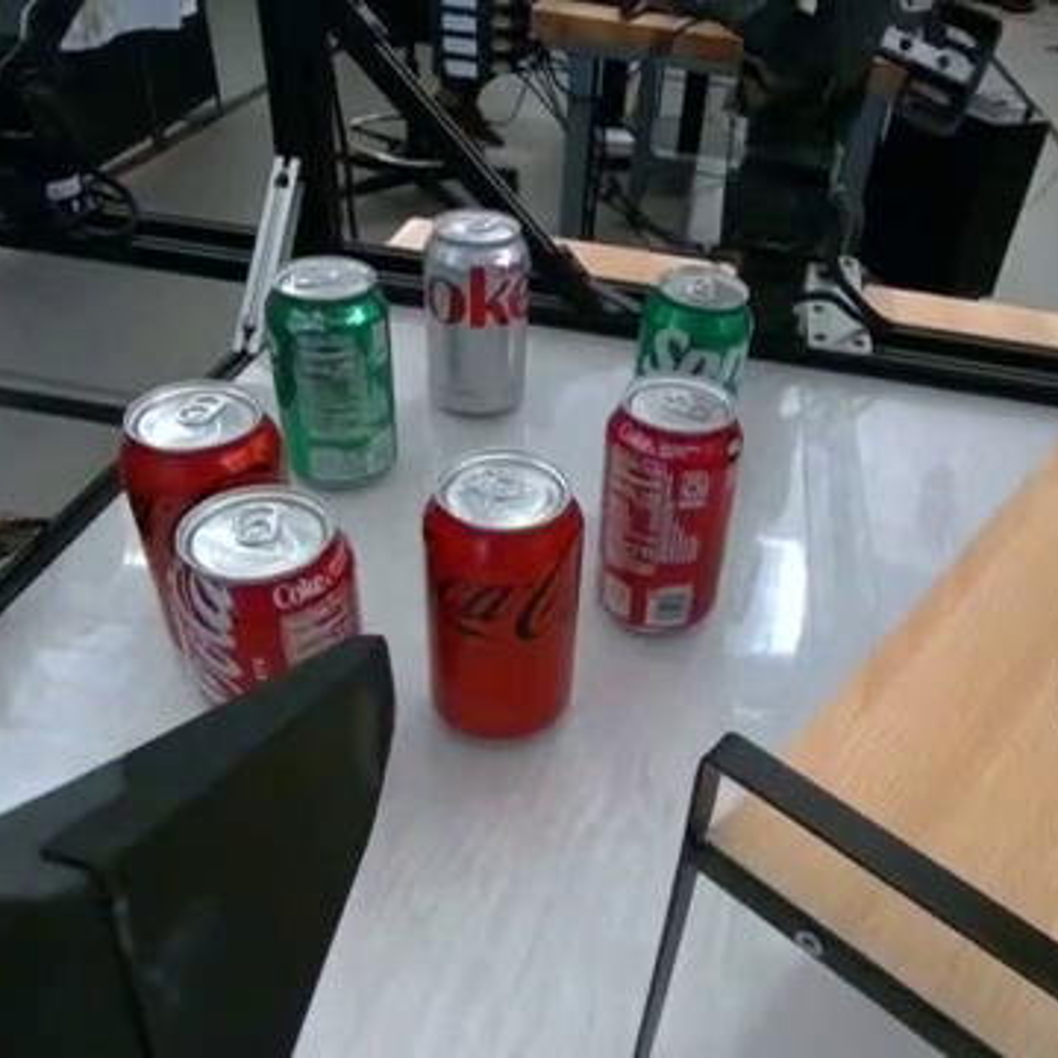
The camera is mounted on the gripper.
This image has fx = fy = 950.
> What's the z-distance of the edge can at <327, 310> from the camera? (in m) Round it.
0.49 m
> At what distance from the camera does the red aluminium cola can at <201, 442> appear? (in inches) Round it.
15 in
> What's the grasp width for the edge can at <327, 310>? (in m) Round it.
0.06 m
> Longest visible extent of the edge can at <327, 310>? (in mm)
124 mm
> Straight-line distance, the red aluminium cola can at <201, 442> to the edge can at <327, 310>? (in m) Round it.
0.14 m
